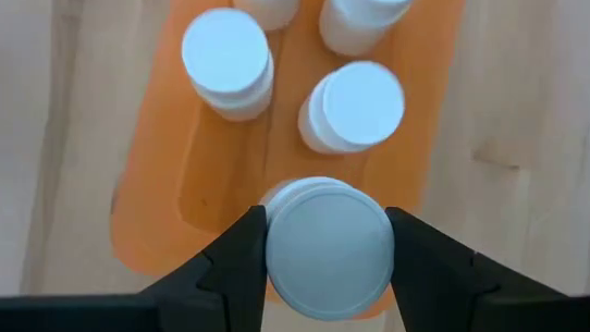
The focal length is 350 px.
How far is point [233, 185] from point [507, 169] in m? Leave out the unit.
0.187

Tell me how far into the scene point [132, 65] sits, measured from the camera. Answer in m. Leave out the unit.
0.217

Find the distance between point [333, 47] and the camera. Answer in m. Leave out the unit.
0.213

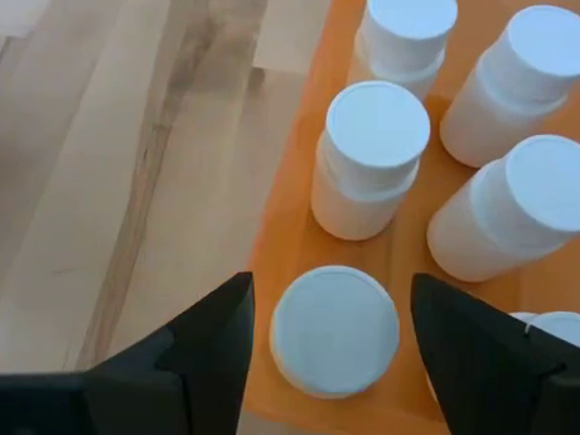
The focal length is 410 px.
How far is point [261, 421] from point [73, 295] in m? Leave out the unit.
0.103

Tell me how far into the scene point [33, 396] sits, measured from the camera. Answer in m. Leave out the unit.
0.035

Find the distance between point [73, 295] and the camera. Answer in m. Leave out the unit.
0.190

